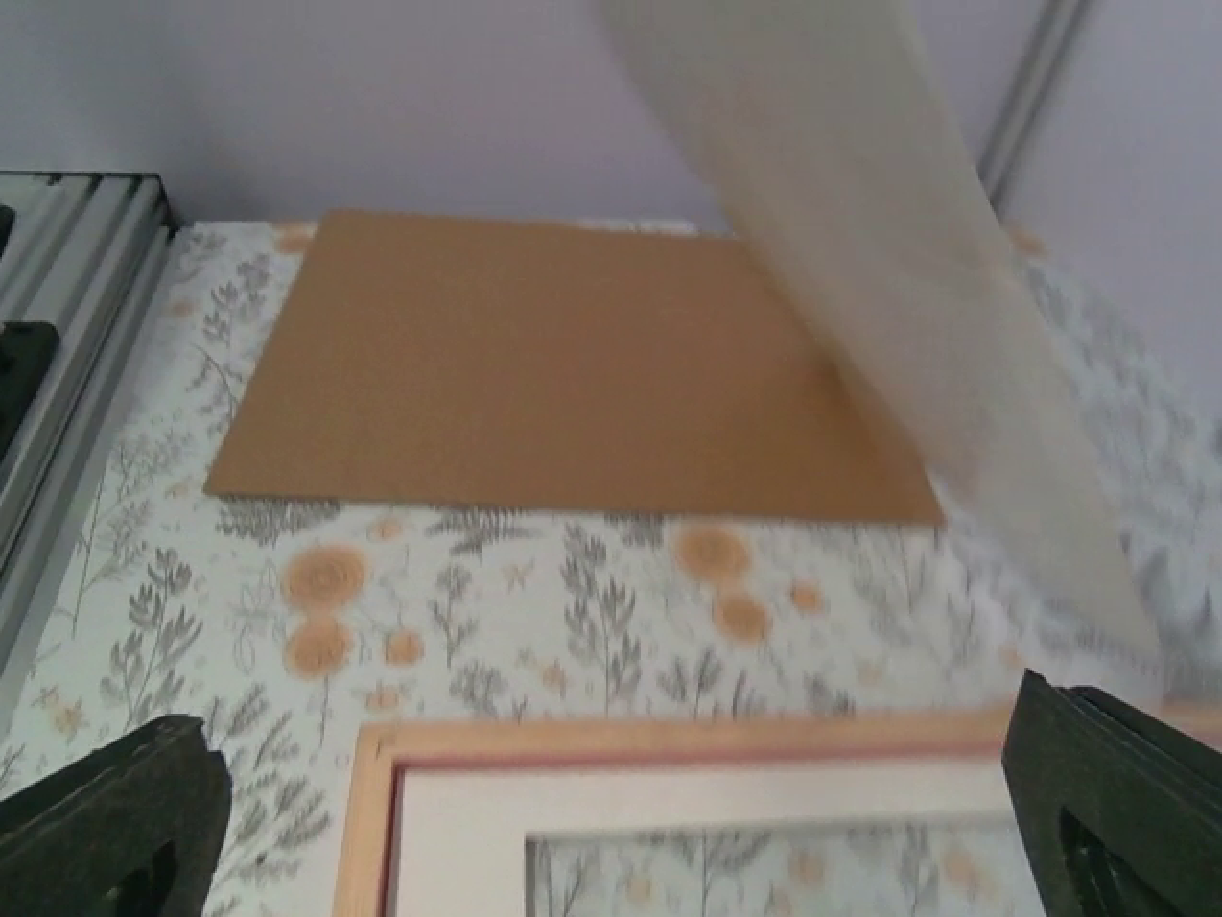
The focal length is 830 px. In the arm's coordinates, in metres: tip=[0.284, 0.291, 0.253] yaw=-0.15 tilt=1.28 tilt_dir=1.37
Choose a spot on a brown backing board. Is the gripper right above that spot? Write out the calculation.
Brown backing board: at (524, 365)
Going straight down, the gripper lands: below the picture
Error right in the picture ≈ -0.028 m
Error up in the picture ≈ 0.383 m
Picture right, in the arm's axes = (cos(yaw), sin(yaw)) = (cos(-0.15), sin(-0.15)) = (0.989, -0.149)
Picture up, in the arm's axes = (-sin(yaw), cos(yaw)) = (0.149, 0.989)
Move = error right × picture right + error up × picture up = -0.028 × (0.989, -0.149) + 0.383 × (0.149, 0.989) = (0.029, 0.383) m
Goal = tip + move = (0.284, 0.291) + (0.029, 0.383) = (0.313, 0.674) m
Length of the move = √(0.029² + 0.383²) = 0.384 m
Lined up (within 0.02 m)? 0.384 ≥ 0.02, so no
